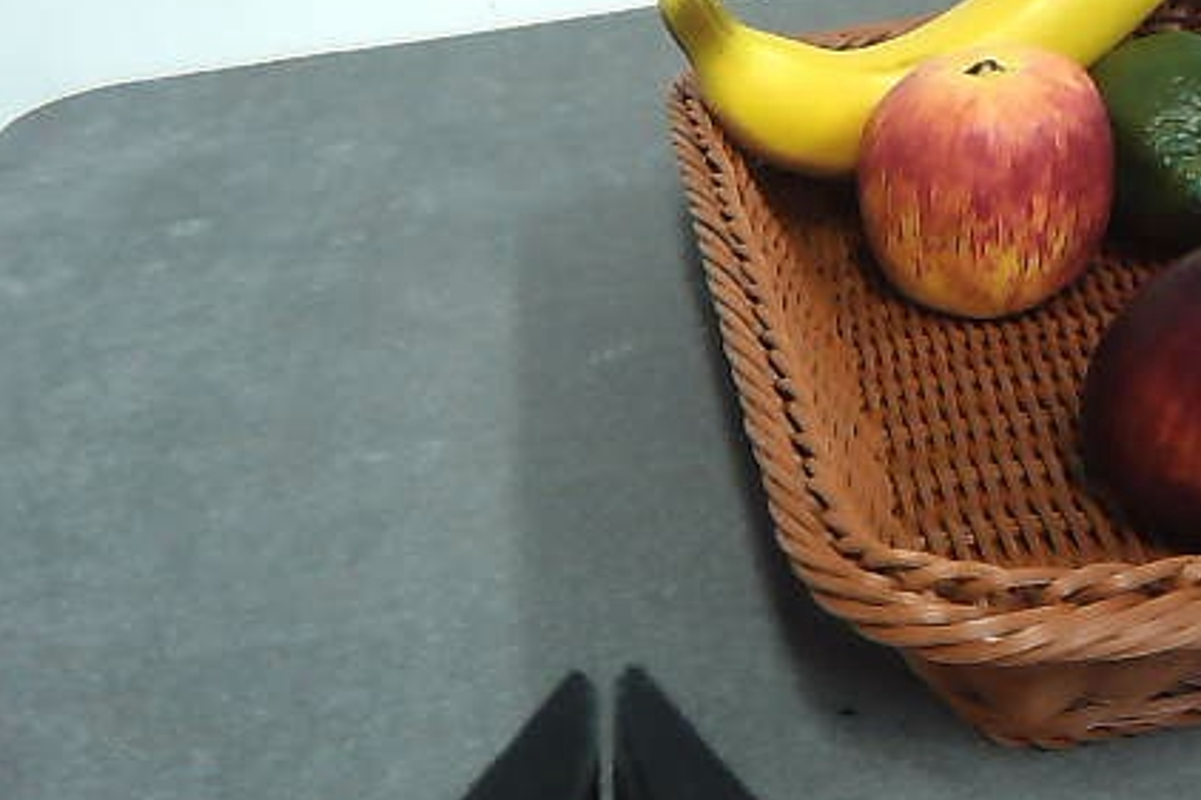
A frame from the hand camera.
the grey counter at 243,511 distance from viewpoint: 36.2 cm
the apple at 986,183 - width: 6.9 cm
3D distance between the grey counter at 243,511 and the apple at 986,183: 22.1 cm
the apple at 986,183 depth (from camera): 34.2 cm
